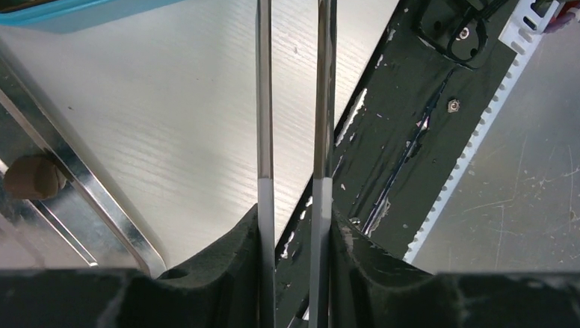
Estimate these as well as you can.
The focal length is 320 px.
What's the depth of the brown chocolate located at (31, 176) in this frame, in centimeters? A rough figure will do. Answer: ~18 centimeters.
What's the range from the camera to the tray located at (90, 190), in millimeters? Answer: ~204 millimeters.
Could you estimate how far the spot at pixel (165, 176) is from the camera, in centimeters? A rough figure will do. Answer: ~22 centimeters.
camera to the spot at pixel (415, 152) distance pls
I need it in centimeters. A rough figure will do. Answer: ~26 centimeters.
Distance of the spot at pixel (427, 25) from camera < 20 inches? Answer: Yes.
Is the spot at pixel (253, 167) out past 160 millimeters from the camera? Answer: Yes.
